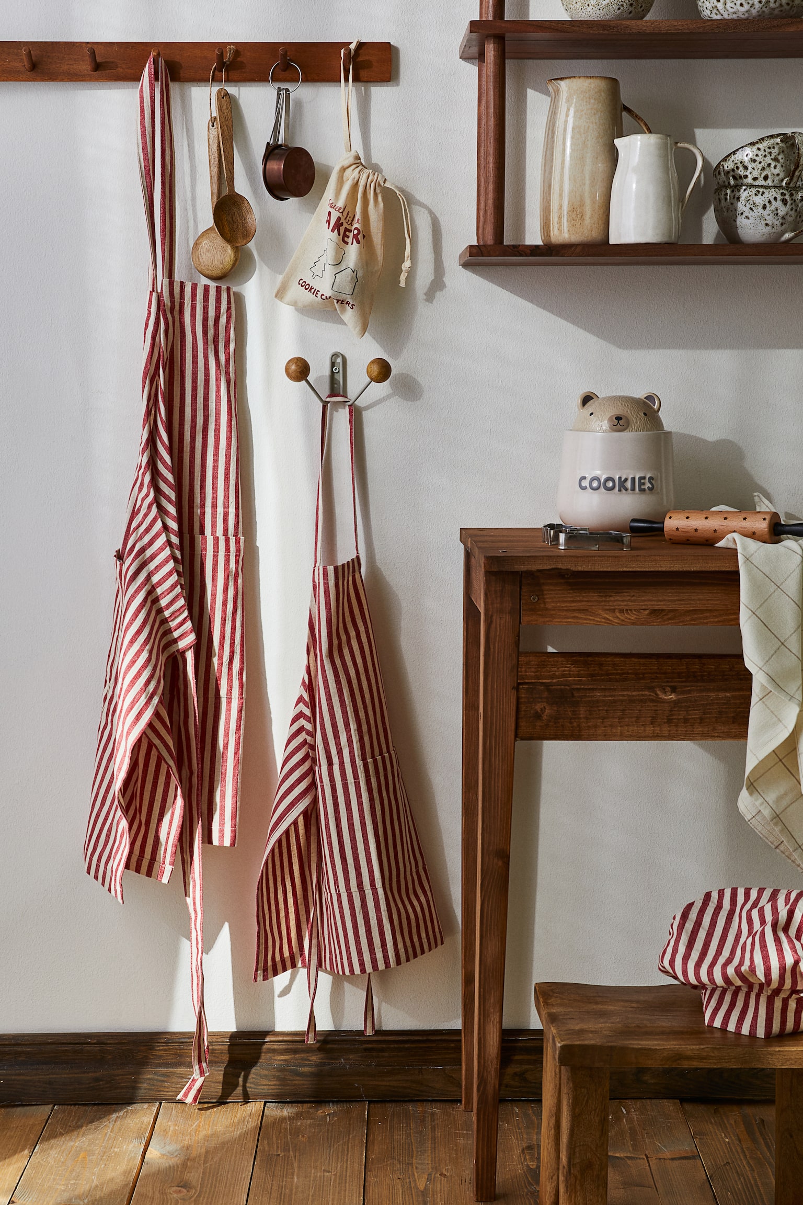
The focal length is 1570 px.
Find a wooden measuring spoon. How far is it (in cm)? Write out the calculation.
Pixel: (209, 238)
Opposite edges: (211, 118), (215, 280)
Size in the image = sqrt((215 - 211)**2 + (280 - 118)**2) = 162 px
True size ~ 20.2 cm
Depth = focal length * true size / size in the image = 1570 * 20.2 / 162 = 195.8 cm
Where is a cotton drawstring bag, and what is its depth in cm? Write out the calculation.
Pixel: (343, 236)
Opposite edges: (343, 321), (358, 38)
Size in the image = sqrt((358 - 343)**2 + (321 - 38)**2) = 283 px
True size ~ 34.7 cm
Depth = focal length * true size / size in the image = 1570 * 34.7 / 283 = 192.5 cm
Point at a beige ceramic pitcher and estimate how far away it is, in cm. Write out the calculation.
Pixel: (581, 158)
Opposite edges: (569, 242), (591, 76)
Size in the image = sqrt((591 - 569)**2 + (242 - 76)**2) = 167 px
True size ~ 20.0 cm
Depth = focal length * true size / size in the image = 1570 * 20.0 / 167 = 188.0 cm
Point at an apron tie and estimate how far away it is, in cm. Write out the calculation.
Pixel: (194, 885)
Opposite edges: (191, 650), (197, 1098)
Size in the image = sqrt((197 - 191)**2 + (1098 - 650)**2) = 448 px
True size ~ 58.0 cm
Depth = focal length * true size / size in the image = 1570 * 58.0 / 448 = 203.3 cm
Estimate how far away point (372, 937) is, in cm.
200.1
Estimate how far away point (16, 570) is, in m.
2.05
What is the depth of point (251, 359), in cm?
201.0
